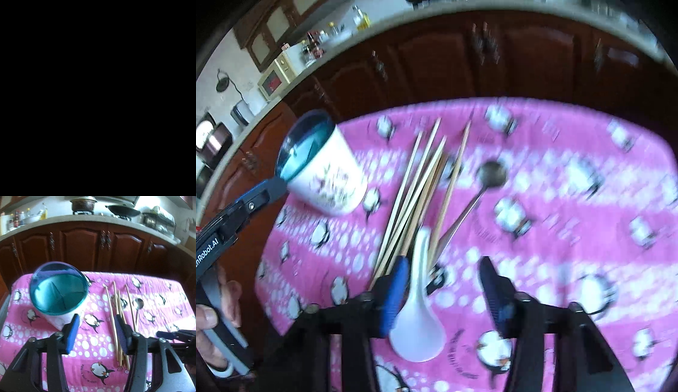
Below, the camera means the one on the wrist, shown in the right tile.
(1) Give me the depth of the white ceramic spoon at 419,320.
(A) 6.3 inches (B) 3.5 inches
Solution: A
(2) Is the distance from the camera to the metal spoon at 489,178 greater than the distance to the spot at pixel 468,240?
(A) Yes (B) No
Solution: A
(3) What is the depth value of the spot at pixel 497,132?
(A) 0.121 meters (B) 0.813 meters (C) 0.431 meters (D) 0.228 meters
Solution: D
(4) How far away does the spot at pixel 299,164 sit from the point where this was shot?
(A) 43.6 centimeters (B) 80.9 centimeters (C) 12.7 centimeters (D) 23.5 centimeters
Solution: D
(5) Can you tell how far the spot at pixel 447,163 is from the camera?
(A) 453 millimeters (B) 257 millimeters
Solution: B
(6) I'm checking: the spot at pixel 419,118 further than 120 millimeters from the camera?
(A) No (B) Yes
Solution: B
